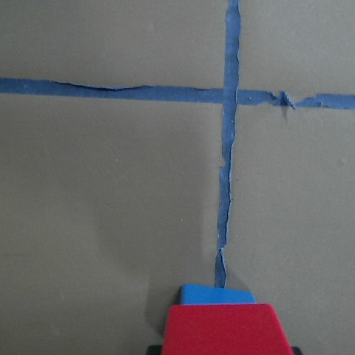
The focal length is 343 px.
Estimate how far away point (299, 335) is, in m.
0.25
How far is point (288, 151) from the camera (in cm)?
23.7
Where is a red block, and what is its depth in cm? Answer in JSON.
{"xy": [225, 330], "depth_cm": 15.2}
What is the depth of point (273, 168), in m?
0.24
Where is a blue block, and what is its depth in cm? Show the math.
Location: (217, 294)
Opposite edges: (180, 294), (252, 294)
Size in the image = 252 − 180 = 72 px
Real size ≈ 5.1 cm
Distance = focal length × real size ÷ size in the image = 343 × 5.1 ÷ 72 = 24.3 cm
